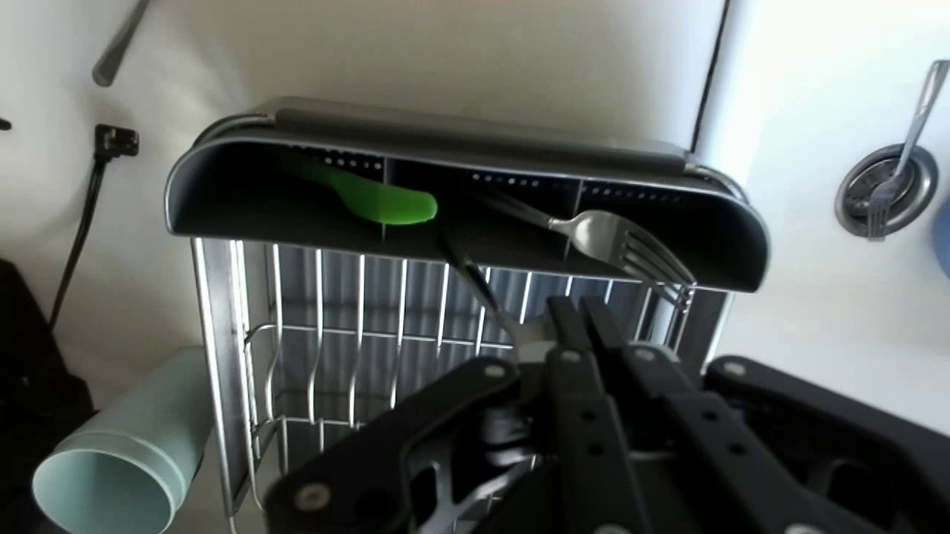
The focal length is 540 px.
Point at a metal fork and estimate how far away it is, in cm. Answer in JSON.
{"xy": [608, 238], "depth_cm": 27.5}
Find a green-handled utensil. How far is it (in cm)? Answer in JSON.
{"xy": [381, 202], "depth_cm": 26.8}
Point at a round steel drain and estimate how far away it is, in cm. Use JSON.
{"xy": [872, 169], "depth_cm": 61.7}
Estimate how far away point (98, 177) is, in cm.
40.6
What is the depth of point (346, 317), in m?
0.421
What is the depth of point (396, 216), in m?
0.262
